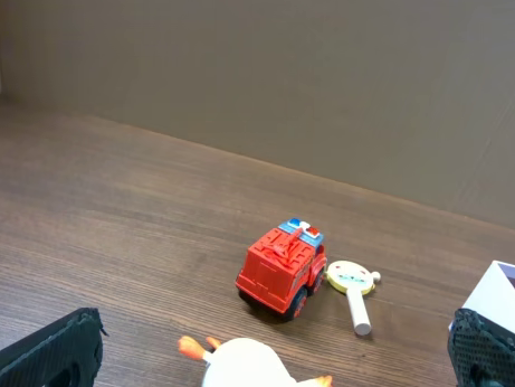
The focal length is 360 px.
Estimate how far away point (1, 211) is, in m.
0.366
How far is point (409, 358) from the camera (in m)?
0.325
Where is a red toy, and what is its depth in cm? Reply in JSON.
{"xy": [280, 275], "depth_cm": 29.8}
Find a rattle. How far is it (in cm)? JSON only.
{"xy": [350, 279], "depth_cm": 38.8}
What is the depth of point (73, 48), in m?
0.583
